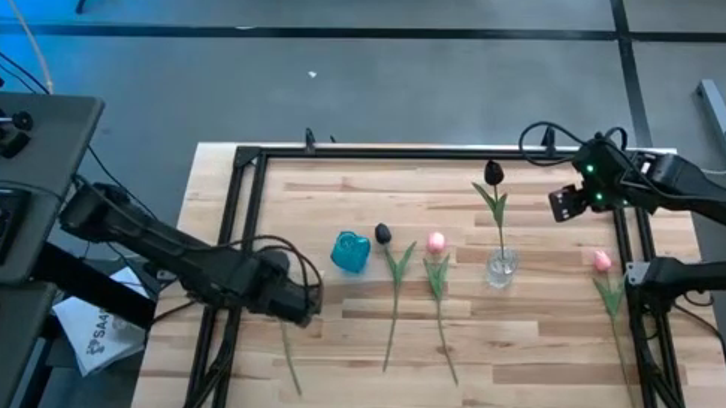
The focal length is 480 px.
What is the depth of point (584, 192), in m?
0.87
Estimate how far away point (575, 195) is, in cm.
87.7
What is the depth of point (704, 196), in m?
0.69
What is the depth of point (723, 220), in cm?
69.6
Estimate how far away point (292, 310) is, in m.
0.77
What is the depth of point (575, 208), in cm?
85.6
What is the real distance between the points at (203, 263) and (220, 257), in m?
0.02
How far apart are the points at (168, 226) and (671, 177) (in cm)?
74.4
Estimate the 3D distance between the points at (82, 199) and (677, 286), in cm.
100.9
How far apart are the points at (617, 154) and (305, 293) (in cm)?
54.8
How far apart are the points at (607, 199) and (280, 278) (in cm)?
56.5
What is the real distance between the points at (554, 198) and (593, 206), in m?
0.08
